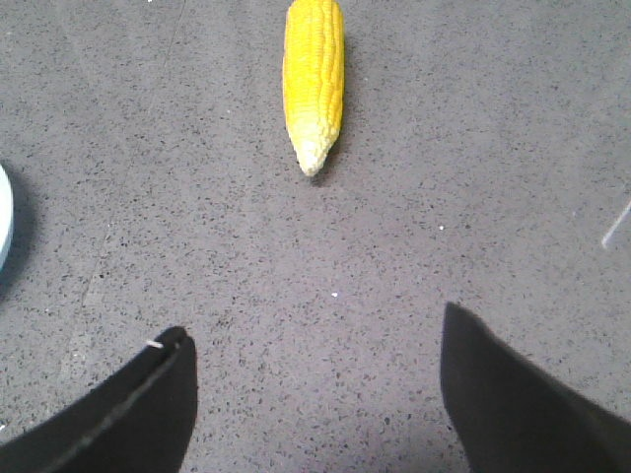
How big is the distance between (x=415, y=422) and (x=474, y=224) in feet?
0.448

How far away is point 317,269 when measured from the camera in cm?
30.1

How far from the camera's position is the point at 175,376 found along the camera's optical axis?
0.099m

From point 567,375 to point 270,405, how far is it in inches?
6.25

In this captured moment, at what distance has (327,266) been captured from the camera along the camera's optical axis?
303mm

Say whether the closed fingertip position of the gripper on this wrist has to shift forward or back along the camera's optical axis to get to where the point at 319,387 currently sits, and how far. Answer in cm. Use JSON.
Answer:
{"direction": "forward", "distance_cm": 14.1}

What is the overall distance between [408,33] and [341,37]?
0.326ft

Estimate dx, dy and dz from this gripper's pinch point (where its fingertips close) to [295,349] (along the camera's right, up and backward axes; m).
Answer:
(-0.013, -0.037, -0.154)

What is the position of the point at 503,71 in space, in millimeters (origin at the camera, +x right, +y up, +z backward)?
(163, 132, -419)

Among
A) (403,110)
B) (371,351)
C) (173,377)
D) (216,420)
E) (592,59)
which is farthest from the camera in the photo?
(592,59)

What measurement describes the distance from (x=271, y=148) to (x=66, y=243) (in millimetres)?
153

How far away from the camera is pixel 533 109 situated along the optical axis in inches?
15.32

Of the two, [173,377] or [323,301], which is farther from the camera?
[323,301]

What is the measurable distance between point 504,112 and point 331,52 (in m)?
0.145

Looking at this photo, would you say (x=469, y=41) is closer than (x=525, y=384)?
No

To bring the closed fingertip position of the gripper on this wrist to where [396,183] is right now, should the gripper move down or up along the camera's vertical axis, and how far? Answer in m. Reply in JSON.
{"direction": "up", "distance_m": 0.061}

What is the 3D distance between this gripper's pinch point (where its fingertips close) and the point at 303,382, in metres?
0.152

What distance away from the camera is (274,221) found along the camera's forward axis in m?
0.323

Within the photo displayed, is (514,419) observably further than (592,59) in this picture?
No

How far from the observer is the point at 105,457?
71mm

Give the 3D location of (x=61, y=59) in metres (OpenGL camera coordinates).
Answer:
(-0.219, 0.145, -0.428)

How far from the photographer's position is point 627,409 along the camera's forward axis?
251 mm

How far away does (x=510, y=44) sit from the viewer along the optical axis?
442mm

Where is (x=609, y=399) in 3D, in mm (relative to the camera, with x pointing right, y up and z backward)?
(155, -91, -254)

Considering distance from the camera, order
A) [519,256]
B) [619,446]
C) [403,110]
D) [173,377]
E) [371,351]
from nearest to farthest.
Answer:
1. [619,446]
2. [173,377]
3. [371,351]
4. [519,256]
5. [403,110]

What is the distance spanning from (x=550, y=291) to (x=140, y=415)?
10.63 inches

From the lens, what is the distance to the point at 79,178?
0.345 meters
